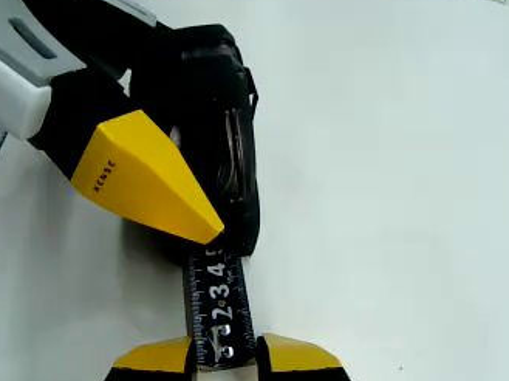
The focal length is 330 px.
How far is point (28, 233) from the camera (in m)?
0.170
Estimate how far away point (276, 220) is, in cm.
16.1
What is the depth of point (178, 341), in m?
0.100
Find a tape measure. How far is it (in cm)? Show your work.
Position in the image: (217, 310)
Opposite edges: (187, 314), (248, 303)
Apparent size = √((248 - 187)² + (314 - 303)²) = 62 px
Physical size ≈ 2.4 cm
Depth = focal length · physical size / apparent size = 330 · 2.4 / 62 = 12.8 cm
